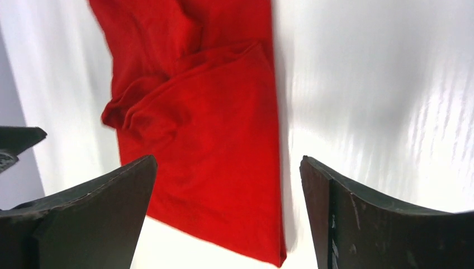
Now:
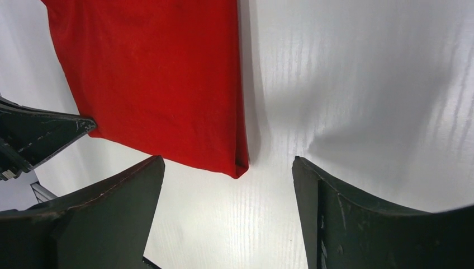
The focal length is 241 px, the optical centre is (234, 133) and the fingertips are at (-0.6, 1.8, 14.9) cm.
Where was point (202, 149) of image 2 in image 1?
[249, 242]
